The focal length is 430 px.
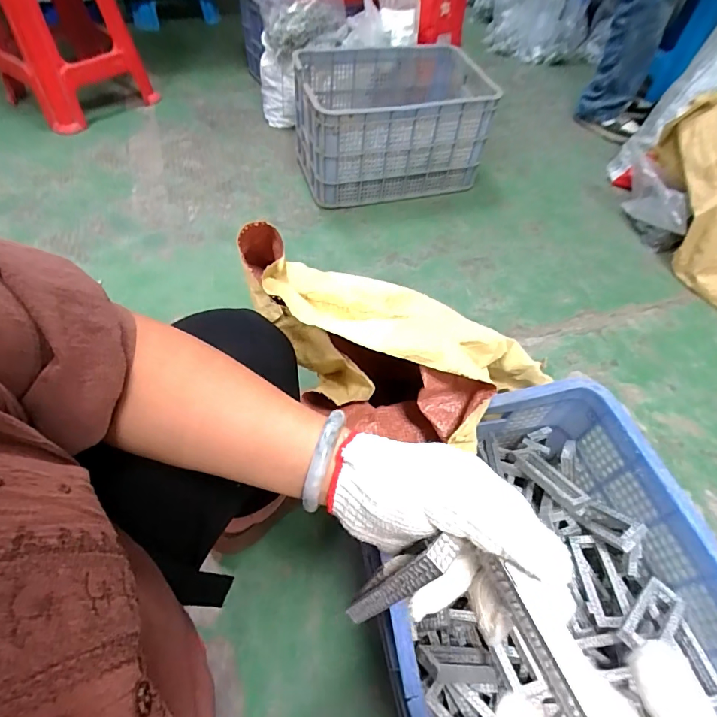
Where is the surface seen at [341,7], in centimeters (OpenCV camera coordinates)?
(-6.1, -127.2, 155.9)

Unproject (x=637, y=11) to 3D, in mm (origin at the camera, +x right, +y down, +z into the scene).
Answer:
(944, -1173, 1453)

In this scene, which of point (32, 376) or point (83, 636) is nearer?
point (83, 636)

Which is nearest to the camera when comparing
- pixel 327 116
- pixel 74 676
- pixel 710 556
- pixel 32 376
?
pixel 74 676

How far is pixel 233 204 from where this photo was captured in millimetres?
1225

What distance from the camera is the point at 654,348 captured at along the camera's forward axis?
3.318 feet

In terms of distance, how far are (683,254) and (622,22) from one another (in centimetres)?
95.9

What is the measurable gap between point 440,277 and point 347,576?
29.62 inches

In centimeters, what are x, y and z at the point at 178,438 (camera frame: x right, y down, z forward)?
(-11.4, 5.1, 27.2)

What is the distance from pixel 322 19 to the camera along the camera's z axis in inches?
50.89

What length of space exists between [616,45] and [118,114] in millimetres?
1765

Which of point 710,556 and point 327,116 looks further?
point 327,116

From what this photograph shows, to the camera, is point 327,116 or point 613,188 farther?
point 613,188

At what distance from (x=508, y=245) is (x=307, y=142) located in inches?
25.85

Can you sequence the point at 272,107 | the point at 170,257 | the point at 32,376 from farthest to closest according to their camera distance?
1. the point at 272,107
2. the point at 170,257
3. the point at 32,376

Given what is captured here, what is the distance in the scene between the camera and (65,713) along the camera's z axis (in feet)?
0.489

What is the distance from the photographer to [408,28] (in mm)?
1428

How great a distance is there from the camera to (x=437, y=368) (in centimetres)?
43.1

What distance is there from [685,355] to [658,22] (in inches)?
48.57

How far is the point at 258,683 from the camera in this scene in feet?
1.958

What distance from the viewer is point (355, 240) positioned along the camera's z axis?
118.4cm

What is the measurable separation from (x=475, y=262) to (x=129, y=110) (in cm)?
127.8

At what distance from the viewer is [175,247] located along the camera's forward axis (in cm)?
114.4
